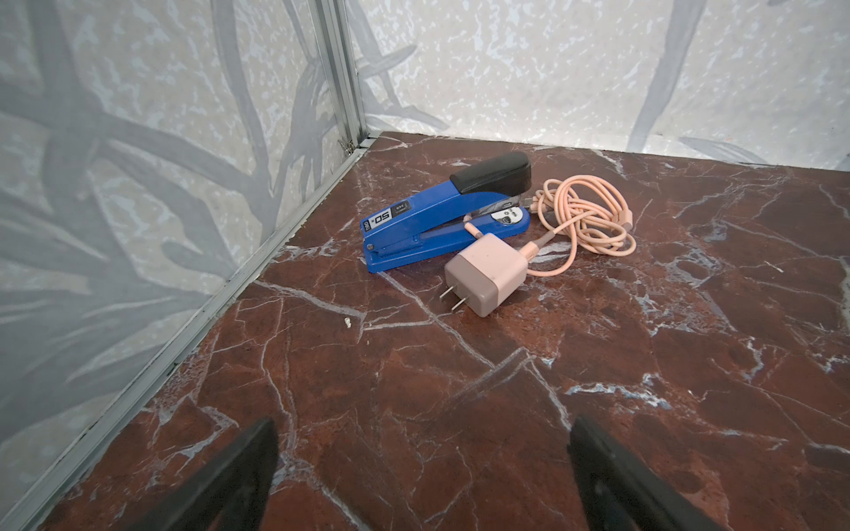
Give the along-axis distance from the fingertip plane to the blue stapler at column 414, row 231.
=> roughly 6.4 inches
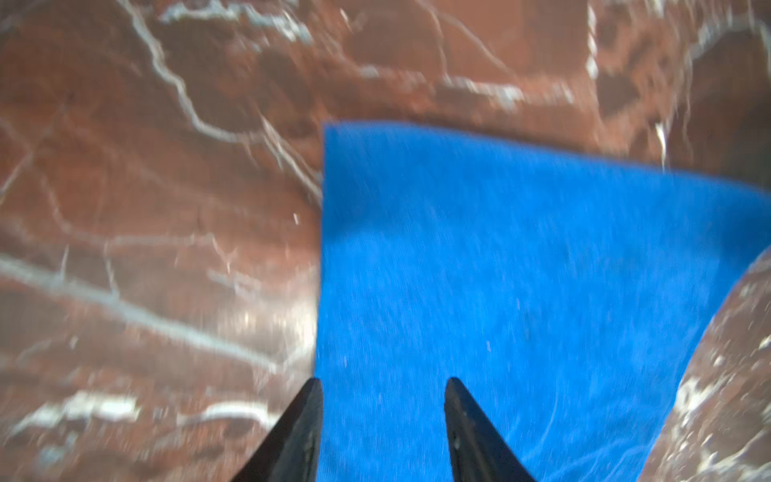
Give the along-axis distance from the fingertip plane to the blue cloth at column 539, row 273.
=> roughly 2.9 inches
